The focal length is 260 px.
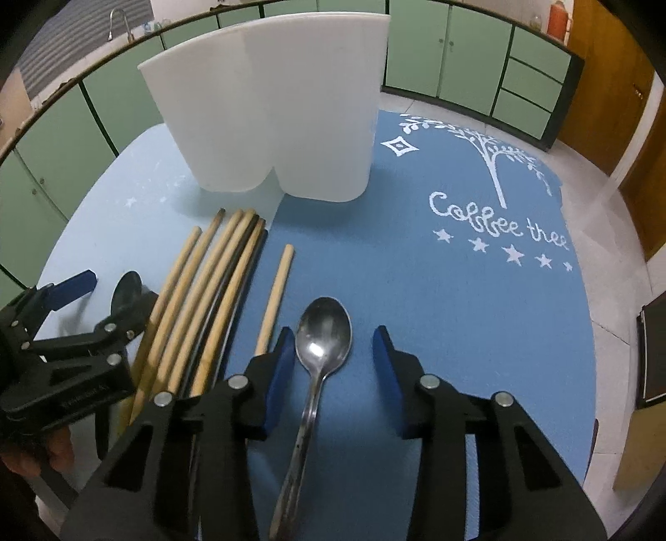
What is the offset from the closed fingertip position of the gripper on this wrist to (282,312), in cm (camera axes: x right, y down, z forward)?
(-2.9, -1.5, 0.5)

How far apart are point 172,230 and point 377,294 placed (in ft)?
0.52

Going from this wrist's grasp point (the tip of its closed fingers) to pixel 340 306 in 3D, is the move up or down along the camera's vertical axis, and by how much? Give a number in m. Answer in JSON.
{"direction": "up", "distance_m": 0.020}

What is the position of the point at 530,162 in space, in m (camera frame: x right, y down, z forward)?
(0.218, -0.123, 0.202)

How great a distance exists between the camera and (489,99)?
107.3cm

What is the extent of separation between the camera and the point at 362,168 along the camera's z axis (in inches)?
5.98

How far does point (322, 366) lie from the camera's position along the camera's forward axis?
0.11m

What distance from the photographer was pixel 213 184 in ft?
0.58

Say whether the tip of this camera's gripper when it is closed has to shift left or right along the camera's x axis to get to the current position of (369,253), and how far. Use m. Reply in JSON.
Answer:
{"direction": "right", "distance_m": 0.020}

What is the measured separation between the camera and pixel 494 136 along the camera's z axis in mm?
1139

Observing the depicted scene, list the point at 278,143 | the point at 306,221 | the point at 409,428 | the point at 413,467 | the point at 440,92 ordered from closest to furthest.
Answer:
the point at 409,428, the point at 413,467, the point at 278,143, the point at 306,221, the point at 440,92

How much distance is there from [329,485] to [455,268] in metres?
0.14

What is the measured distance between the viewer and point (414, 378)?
0.275 feet

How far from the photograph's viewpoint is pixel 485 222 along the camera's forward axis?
6.31 inches

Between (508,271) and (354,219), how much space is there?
11.0 centimetres

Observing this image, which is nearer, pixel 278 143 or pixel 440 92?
pixel 278 143

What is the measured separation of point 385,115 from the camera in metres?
0.23

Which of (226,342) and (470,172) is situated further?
(470,172)

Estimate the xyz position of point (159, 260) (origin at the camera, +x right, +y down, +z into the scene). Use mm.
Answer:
(-128, -9, 155)

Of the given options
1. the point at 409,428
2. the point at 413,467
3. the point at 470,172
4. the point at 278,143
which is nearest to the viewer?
the point at 409,428

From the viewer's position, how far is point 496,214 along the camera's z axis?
6.47 inches

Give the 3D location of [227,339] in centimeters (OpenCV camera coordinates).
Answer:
(-5.7, 3.6, 12.6)

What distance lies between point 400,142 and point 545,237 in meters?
0.15

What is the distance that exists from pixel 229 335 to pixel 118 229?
17.6 centimetres

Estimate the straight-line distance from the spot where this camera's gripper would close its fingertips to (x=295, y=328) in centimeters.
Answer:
2.3

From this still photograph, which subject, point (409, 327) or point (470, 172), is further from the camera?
point (470, 172)

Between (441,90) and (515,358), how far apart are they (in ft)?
5.63
